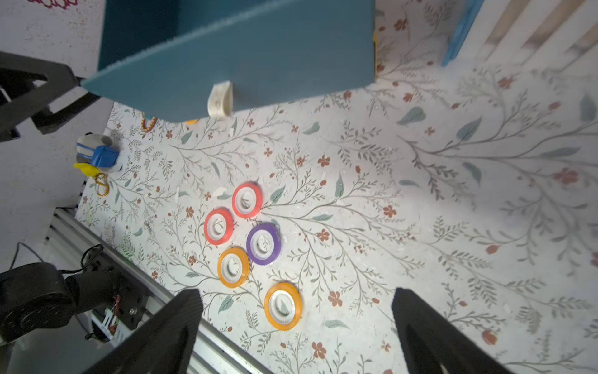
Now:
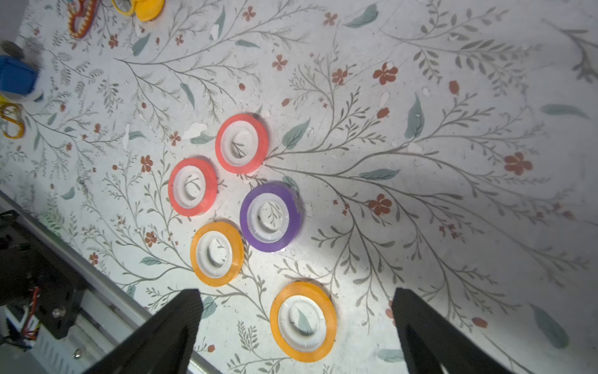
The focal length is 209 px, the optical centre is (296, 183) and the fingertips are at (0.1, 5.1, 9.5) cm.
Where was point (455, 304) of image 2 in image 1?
[363, 291]
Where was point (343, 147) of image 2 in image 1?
[303, 202]
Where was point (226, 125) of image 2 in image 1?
[238, 188]
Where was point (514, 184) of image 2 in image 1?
[388, 222]
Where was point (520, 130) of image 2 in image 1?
[390, 193]
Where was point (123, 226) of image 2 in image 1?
[174, 252]
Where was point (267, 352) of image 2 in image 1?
[263, 328]
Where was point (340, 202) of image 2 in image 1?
[302, 234]
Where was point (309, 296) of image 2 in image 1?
[286, 290]
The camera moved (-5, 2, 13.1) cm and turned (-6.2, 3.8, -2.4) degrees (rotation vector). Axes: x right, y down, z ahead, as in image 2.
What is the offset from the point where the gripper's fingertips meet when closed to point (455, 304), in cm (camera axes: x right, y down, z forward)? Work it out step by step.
In image 1: (363, 291)
Lens distortion: small
With the camera's turn undone = (363, 291) rotated by (6.2, -3.8, 2.4) degrees = (341, 264)
Shift in x = 341 - 455 = -114 px
Pixels from centre = 341 - 296 = 45 px
Depth = (focal length × move right - pixels from centre × move ahead) / shift = (209 × (-5) - 45 × 13.1) / (-114) = (-1045 - 589.5) / (-114) = -1634.5 / (-114) = 14.3 cm
Right of the camera ≈ 10.9 cm
Down from the camera ≈ 7.8 cm
From the fingertips = (right, down, depth) - fingertips = (10.9, 7.8, 14.3) - (0.1, 5.1, 9.5) = (10.8, 2.7, 4.8) cm
Between the fingers? no
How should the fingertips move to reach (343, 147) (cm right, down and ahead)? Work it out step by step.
In image 1: (303, 202)
Lens distortion: small
With the camera's turn undone = (303, 202) rotated by (6.2, -3.8, 2.4) degrees = (289, 179)
Shift in x = 289 - 343 = -54 px
Pixels from centre = 289 - 296 = -7 px
Depth = (focal length × move right - pixels from centre × move ahead) / shift = (209 × (-5) - (-7) × 13.1) / (-54) = (-1045 - (-91.7)) / (-54) = -953.3 / (-54) = 17.7 cm
Right of the camera ≈ 4.0 cm
Down from the camera ≈ -2.8 cm
From the fingertips = (right, down, depth) - fingertips = (4.0, -2.8, 17.7) - (0.1, 5.1, 9.5) = (3.9, -7.9, 8.2) cm
Between the fingers? no
